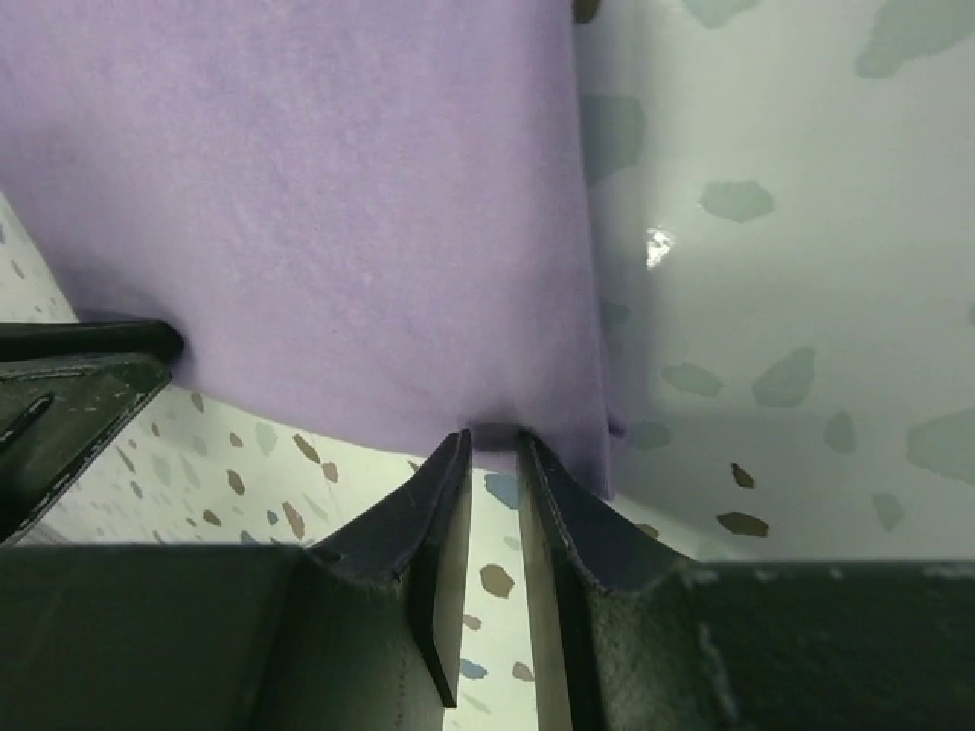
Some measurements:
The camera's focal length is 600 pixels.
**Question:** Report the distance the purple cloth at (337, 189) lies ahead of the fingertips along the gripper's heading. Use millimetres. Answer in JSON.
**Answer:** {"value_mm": 46}

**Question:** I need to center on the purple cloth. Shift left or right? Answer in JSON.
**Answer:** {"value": "left"}

